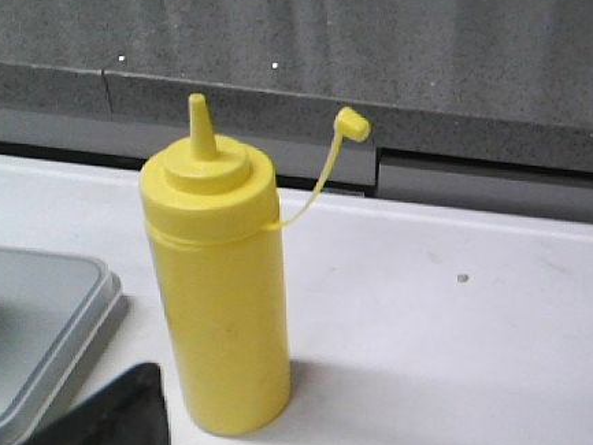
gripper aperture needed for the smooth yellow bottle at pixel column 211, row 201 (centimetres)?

Maybe 5.8 cm.

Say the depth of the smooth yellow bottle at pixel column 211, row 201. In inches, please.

The smooth yellow bottle at pixel column 211, row 201 sits about 11.5 in away.

